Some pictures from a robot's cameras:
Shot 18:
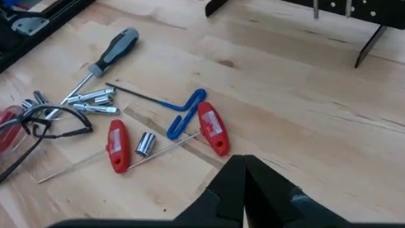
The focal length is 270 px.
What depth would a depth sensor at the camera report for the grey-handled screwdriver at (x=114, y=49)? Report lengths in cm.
43.6 centimeters
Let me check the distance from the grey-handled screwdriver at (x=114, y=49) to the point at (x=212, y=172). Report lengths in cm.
27.2 centimeters
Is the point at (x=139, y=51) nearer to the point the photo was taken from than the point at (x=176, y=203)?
no
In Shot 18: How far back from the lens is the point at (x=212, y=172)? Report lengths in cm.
28.2 centimeters
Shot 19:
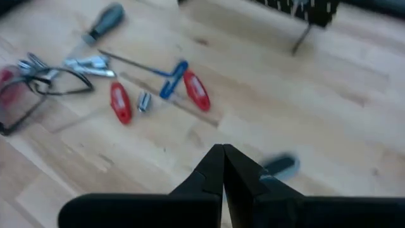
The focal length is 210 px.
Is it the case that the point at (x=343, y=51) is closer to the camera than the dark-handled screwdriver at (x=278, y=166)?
no
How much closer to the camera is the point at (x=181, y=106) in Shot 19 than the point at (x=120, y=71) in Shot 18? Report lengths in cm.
11.6 centimeters
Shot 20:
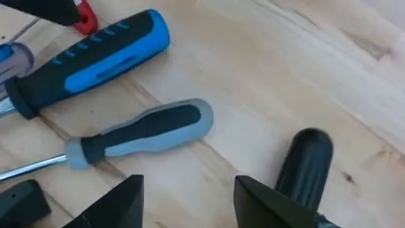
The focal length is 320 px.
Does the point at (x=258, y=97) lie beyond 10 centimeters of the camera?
yes
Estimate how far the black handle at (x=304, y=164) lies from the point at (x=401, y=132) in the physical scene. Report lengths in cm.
9.5 centimeters
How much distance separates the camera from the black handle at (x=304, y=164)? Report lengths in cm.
20.4 centimeters
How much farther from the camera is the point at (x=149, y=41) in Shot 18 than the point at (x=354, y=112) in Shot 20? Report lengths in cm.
21.2 centimeters
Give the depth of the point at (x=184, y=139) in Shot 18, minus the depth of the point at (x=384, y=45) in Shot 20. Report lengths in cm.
4.7 centimeters
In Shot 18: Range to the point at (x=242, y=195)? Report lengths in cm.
7.0 centimeters
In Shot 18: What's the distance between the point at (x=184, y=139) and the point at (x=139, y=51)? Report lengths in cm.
20.8 centimeters
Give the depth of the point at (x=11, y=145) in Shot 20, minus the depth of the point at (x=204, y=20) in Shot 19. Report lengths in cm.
-19.2 centimeters
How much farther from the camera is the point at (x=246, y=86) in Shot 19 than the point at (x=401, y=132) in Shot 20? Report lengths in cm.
8.2 centimeters
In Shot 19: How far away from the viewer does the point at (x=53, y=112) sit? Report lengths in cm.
32.4 centimeters
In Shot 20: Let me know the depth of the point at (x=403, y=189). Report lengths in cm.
23.6 centimeters
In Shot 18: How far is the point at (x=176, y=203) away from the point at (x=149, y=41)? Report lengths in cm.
29.2 centimeters
